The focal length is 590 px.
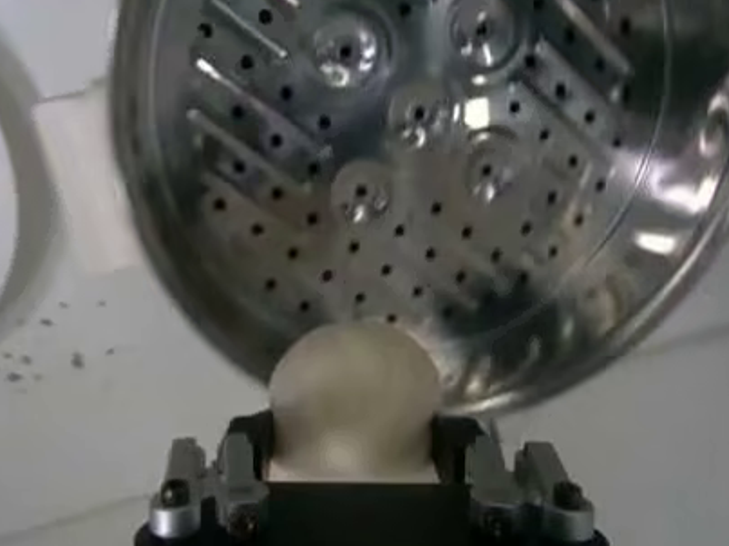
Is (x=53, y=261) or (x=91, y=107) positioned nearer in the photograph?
(x=91, y=107)

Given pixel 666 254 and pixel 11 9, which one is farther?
pixel 11 9

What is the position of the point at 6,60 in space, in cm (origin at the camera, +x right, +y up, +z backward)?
(-24.4, 14.5, -38.7)

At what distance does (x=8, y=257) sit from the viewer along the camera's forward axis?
0.432m

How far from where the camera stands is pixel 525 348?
0.322 m

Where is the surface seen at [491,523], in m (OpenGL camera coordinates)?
(0.031, -0.063, -0.148)

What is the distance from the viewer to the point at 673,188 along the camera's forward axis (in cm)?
31.0

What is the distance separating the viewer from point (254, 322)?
0.303 m

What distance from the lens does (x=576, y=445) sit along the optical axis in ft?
1.695

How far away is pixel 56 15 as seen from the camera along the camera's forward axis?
1.261ft

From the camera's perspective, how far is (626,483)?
1.551 ft

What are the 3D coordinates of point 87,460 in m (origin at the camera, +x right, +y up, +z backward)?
(-0.249, -0.168, -0.511)

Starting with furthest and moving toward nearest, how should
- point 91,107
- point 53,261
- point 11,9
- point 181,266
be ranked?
point 53,261
point 11,9
point 181,266
point 91,107

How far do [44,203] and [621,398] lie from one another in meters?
0.524

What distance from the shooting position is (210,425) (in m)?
0.521

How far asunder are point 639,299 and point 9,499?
0.540 meters

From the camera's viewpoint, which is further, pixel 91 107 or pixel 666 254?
pixel 666 254

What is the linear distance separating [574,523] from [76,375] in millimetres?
445

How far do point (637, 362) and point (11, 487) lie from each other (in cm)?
59.4

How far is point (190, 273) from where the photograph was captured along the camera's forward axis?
282 mm

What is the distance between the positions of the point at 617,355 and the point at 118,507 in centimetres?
46.0

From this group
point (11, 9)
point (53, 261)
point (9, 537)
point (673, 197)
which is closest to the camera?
point (673, 197)

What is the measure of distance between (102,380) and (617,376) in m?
0.476
